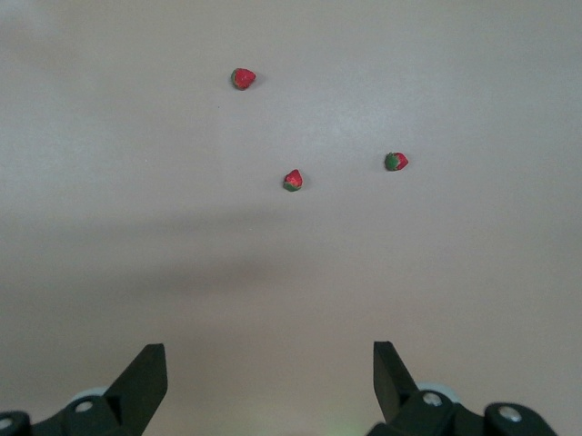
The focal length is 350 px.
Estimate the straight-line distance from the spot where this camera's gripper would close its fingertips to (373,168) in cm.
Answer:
50.0

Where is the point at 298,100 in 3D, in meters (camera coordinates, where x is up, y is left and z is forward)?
(0.202, -0.009, 0.595)

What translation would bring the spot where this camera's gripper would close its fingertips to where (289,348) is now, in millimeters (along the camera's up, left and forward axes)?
(-187, -4, 509)

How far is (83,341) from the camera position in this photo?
2.191 feet

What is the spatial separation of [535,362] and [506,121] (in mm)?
468

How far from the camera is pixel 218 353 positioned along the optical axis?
673mm

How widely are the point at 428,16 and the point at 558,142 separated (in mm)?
312

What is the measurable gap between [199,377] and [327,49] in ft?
2.113

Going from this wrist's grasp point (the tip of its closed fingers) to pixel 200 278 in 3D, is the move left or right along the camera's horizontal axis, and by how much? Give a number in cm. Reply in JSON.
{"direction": "left", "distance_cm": 16.1}

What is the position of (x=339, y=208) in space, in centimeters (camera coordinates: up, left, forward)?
(2.0, -8.3, 62.9)

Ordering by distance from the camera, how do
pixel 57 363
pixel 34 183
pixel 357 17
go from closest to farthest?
pixel 357 17 < pixel 34 183 < pixel 57 363

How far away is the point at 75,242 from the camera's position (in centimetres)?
63.9

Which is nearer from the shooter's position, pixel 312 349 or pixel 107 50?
pixel 107 50

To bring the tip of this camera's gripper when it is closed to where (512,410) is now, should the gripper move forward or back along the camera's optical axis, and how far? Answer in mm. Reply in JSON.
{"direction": "back", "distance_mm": 69}

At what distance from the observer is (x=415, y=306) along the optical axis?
2.162 feet

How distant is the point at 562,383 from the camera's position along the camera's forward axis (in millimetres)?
687

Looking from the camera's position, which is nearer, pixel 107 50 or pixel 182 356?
pixel 107 50

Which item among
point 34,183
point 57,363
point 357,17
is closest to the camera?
point 357,17

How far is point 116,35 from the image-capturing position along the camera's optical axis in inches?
22.78

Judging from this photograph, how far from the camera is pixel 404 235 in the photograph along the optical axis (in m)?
0.638

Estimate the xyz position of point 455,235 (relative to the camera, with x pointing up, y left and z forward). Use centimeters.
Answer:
(-3.0, -29.4, 63.7)

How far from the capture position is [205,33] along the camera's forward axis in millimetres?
577

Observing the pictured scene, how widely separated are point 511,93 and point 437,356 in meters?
0.496

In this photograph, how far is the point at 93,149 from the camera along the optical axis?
2.005 feet

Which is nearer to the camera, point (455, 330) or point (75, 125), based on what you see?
point (75, 125)

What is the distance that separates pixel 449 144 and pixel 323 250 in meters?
0.288

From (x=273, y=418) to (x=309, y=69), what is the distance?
661 millimetres
